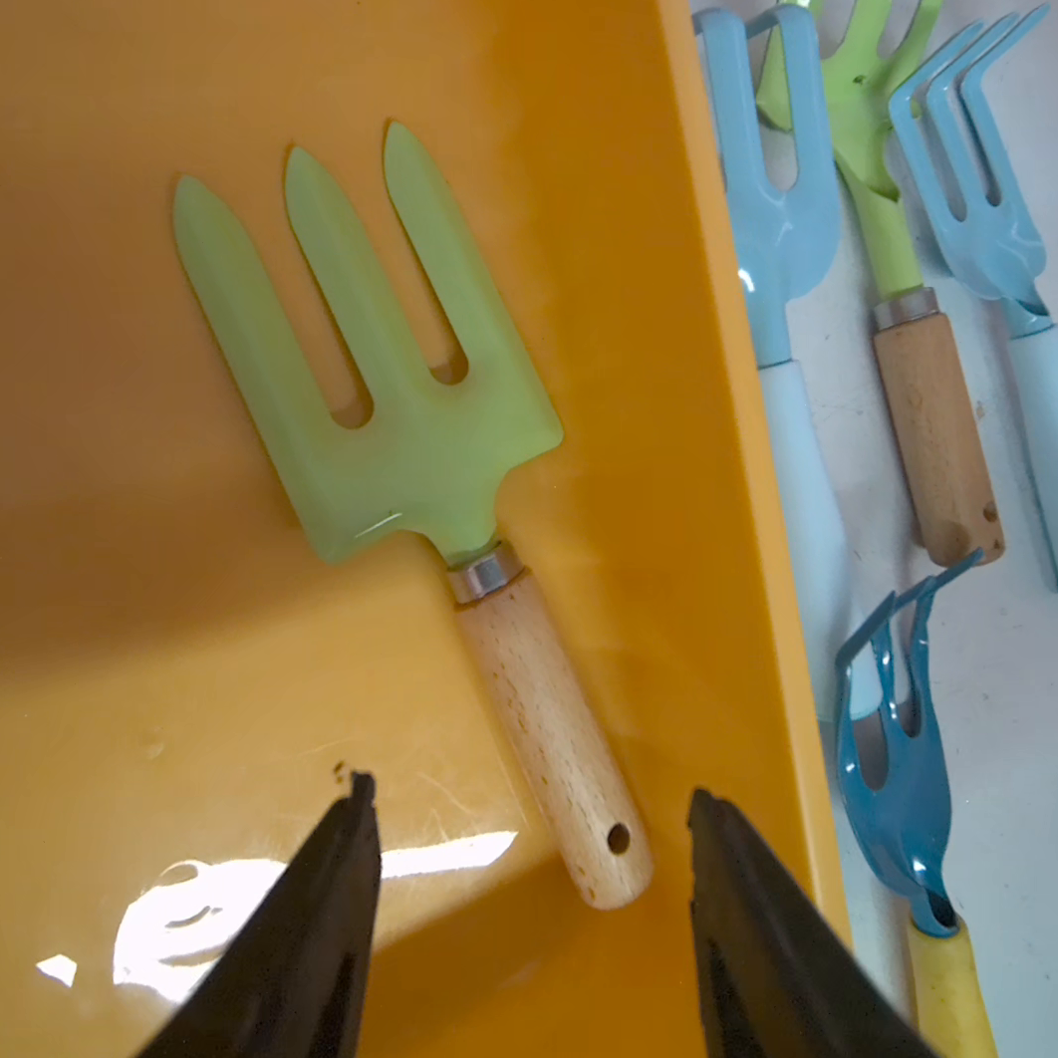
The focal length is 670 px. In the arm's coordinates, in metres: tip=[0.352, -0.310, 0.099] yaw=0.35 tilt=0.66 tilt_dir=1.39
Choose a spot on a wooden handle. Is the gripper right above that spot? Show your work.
Wooden handle: at (508, 630)
Where the gripper would land: (410, 701)
Error right in the image ≈ 0.020 m
Error up in the image ≈ 0.018 m
Image right, in the arm's axes = (cos(yaw), sin(yaw)) = (cos(0.35), sin(0.35)) = (0.939, 0.343)
Image up, in the arm's axes = (-sin(yaw), cos(yaw)) = (-0.343, 0.939)
Move = error right · image right + error up · image up = 0.020 · (0.939, 0.343) + 0.018 · (-0.343, 0.939) = (0.013, 0.024) m
New position = tip + move = (0.352, -0.310) + (0.013, 0.024) = (0.365, -0.286) m
Distance to move = √(0.013² + 0.024²) = 0.027 m
Lined up (within 0.02 m)? 0.027 ≥ 0.02, so no
